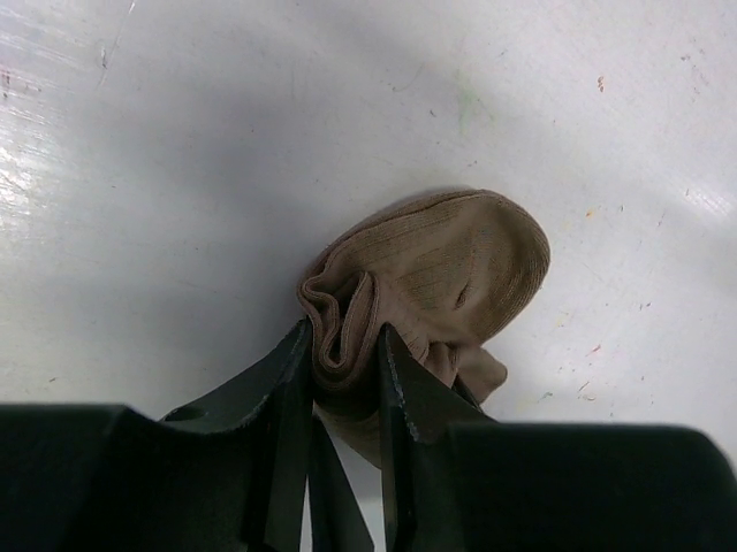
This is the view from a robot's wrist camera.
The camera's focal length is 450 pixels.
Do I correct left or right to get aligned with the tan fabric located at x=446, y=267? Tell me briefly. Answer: Confirmed: right.
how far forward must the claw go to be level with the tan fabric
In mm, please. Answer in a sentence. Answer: I'd say 31 mm.
